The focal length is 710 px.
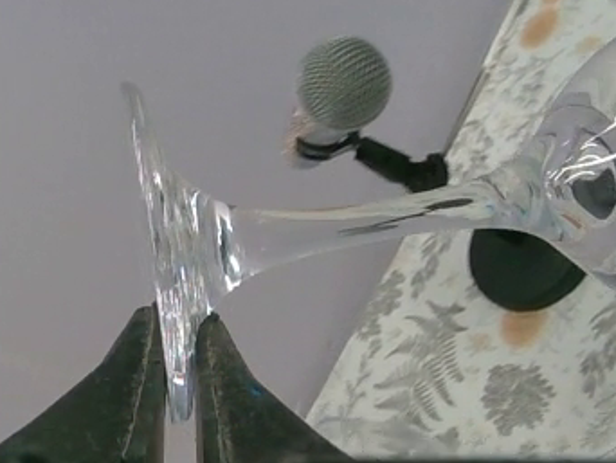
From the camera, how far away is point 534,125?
2.198 feet

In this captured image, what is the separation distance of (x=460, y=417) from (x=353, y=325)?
0.588 ft

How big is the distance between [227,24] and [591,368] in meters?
0.40

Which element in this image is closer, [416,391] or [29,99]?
[29,99]

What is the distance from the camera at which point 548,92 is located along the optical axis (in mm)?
671

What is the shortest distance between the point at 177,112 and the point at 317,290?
0.788ft

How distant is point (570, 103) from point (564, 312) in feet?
1.43

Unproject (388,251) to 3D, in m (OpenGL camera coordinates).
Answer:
(0.081, -0.021, -0.764)

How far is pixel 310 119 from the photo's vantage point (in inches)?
15.57

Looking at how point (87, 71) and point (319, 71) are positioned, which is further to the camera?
point (87, 71)

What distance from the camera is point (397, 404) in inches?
26.27

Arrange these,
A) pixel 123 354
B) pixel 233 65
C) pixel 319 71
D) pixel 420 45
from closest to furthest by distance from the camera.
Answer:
pixel 123 354 < pixel 319 71 < pixel 233 65 < pixel 420 45

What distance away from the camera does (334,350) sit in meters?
0.77

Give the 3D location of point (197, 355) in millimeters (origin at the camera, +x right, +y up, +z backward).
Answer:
(-19, -21, -120)

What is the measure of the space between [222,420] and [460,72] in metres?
0.71

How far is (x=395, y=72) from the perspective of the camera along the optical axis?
724 millimetres

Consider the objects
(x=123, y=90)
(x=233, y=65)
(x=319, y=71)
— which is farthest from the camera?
(x=233, y=65)

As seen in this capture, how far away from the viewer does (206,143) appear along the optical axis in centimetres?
65.3

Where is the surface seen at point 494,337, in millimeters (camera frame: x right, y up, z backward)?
(151, -88, -612)

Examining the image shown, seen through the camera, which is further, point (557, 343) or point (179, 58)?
point (179, 58)

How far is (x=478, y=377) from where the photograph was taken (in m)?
0.61

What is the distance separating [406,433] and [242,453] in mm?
598

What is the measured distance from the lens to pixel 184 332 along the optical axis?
0.395 ft
